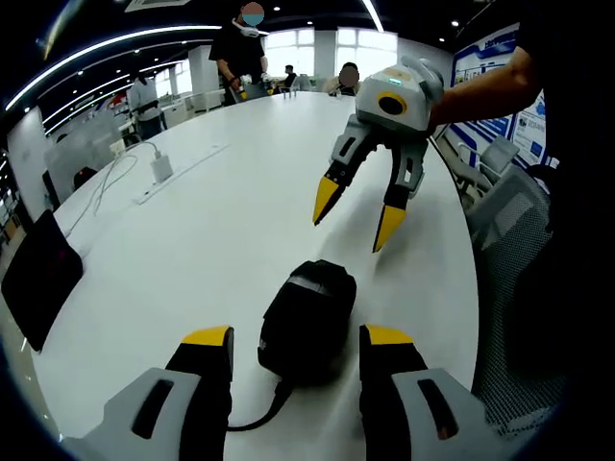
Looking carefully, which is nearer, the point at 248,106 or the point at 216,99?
the point at 248,106

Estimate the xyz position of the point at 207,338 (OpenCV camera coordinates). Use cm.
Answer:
(-4.9, 5.3, 8.6)

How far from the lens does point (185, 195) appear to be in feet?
1.091

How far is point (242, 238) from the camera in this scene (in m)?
0.257

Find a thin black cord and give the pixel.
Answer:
[274,409]

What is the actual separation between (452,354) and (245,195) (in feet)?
1.208

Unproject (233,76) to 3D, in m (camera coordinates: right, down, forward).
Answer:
(-0.500, -1.137, 1.067)

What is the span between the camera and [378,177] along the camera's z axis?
0.381 meters

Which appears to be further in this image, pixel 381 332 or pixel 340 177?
pixel 340 177

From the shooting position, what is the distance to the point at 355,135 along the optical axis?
0.189 metres

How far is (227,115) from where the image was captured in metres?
0.846

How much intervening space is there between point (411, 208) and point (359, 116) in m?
0.196

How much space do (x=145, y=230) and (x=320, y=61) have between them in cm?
600.7

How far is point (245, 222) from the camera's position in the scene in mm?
279

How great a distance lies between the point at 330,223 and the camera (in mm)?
279

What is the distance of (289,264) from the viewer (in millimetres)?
230

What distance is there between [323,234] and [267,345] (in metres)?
0.181

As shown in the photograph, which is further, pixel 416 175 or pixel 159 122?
pixel 159 122
